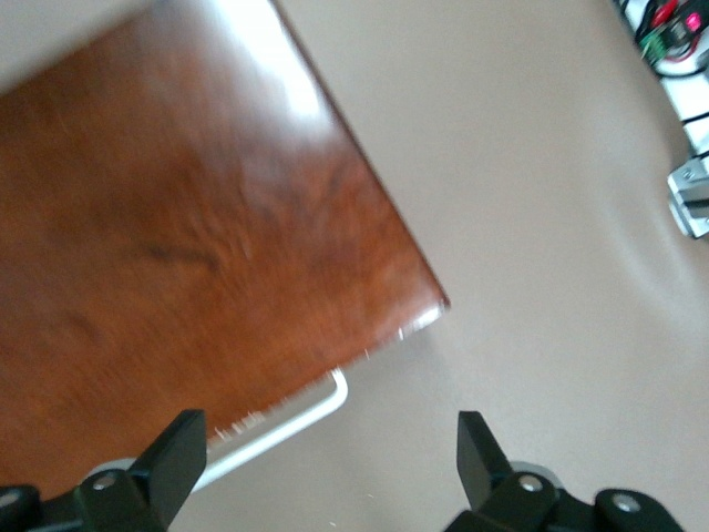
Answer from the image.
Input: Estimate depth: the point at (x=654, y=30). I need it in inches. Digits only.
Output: 18.6
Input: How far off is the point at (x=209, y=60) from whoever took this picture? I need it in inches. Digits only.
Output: 10.2
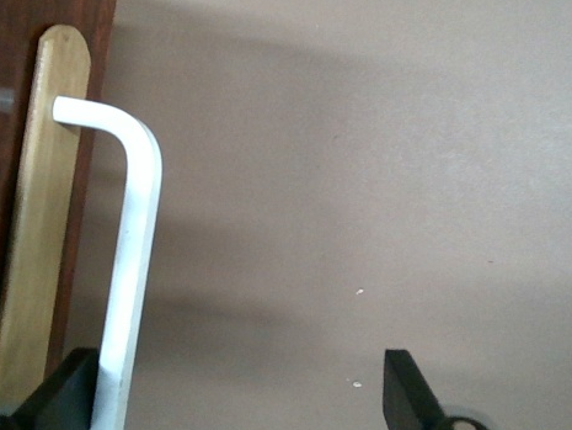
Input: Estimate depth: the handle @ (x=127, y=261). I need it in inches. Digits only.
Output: 5.5
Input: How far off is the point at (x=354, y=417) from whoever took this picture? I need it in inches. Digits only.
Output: 11.4
